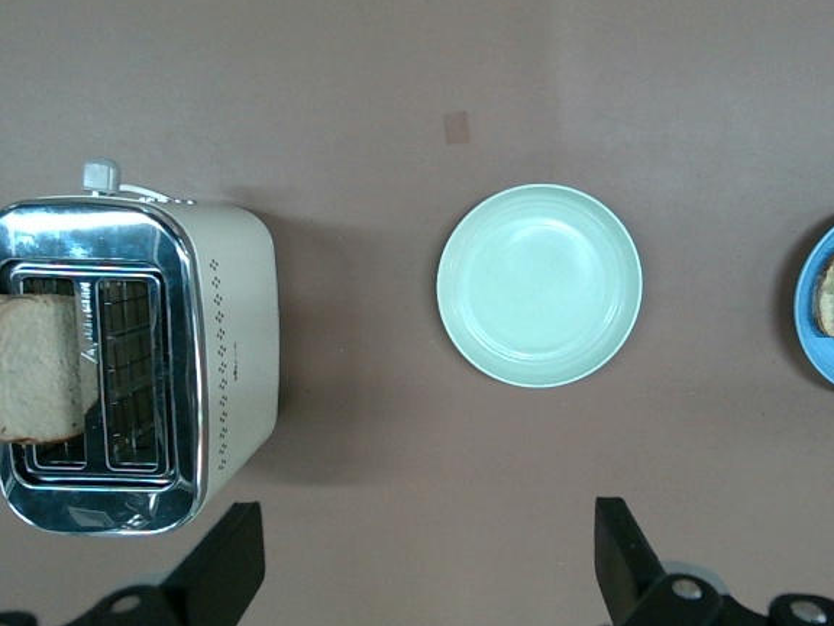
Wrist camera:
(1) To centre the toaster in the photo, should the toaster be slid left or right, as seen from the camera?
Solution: right
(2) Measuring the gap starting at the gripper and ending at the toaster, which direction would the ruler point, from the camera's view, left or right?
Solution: left
